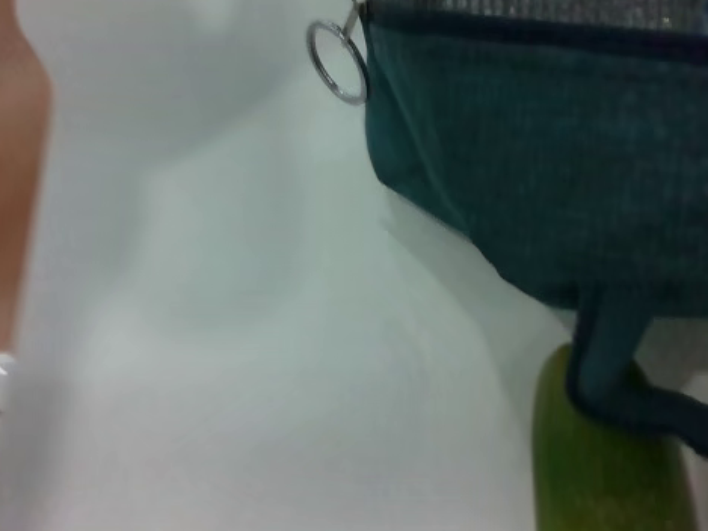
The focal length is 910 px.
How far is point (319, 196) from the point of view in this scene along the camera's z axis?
0.332m

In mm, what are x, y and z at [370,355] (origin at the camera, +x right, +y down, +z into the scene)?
(6, 30, 307)

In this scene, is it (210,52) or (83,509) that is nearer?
(83,509)

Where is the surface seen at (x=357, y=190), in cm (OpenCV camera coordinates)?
(0.1, -2.7, 33.2)

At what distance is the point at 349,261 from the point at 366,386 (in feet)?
0.150

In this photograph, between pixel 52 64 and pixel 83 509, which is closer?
pixel 83 509

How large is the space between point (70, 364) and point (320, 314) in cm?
8.5

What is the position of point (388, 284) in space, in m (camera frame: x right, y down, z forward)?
(0.012, 0.007, 0.317)

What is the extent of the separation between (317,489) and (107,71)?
0.181 metres

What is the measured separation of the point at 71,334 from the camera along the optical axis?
1.031 ft

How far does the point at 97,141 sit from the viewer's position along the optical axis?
0.344 metres

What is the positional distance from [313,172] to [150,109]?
0.225ft

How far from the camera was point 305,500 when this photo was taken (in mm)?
289

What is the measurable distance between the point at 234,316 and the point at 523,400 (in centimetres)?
10.1

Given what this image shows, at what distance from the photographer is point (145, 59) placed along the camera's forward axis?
0.359 meters

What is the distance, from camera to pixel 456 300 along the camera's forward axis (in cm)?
31.4

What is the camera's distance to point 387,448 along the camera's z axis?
29.5 cm

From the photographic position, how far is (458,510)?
11.29 inches

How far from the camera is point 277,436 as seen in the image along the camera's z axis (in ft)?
0.976

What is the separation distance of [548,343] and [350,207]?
8.5 centimetres
